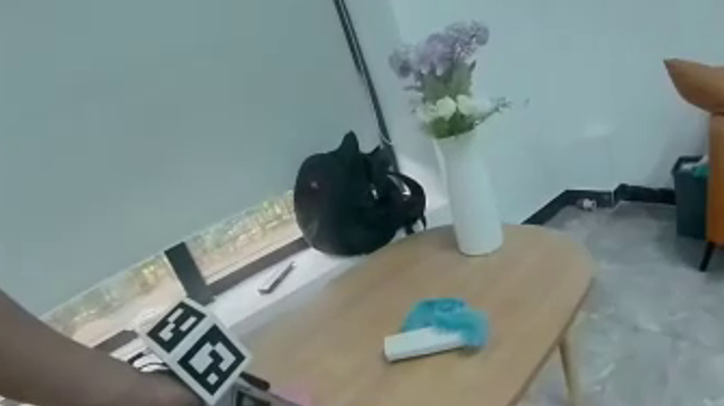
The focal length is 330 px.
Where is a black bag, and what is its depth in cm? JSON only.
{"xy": [355, 201], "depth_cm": 95.5}
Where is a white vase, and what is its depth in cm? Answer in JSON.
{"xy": [461, 156], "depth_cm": 57.1}
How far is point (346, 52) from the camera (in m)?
1.164
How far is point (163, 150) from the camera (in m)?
0.901
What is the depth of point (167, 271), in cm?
112.3
